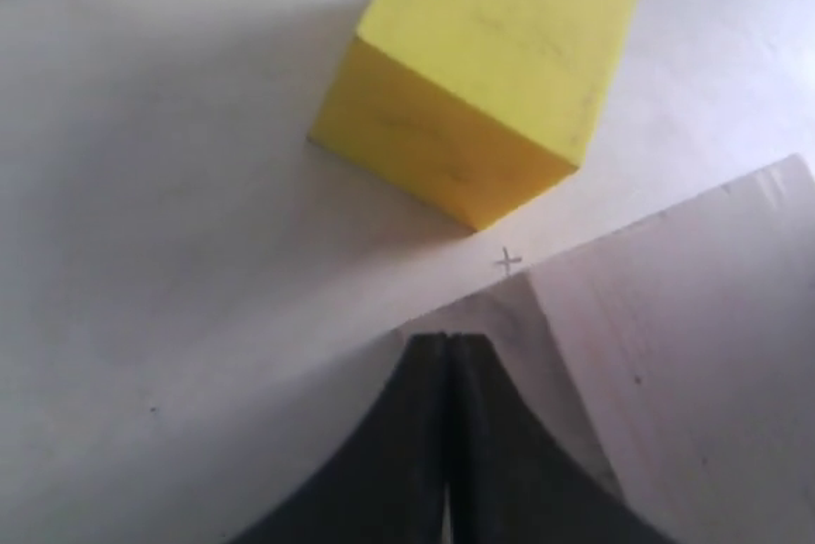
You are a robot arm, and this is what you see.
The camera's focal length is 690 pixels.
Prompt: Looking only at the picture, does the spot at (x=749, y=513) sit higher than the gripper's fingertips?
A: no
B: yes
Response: A

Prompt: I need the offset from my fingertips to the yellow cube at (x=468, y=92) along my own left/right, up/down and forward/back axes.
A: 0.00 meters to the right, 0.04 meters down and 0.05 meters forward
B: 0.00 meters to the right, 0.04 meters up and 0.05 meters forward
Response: B

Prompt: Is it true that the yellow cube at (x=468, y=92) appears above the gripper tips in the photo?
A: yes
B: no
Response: A

